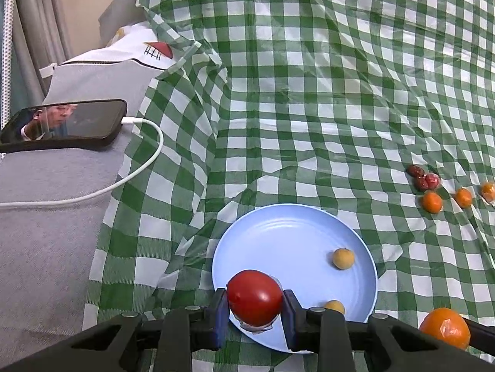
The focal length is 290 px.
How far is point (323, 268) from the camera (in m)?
0.353
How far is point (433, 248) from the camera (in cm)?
38.4
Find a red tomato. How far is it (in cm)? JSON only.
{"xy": [254, 297], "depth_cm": 13.7}
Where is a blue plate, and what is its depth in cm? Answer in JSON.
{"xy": [284, 239], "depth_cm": 37.3}
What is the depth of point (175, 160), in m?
0.341
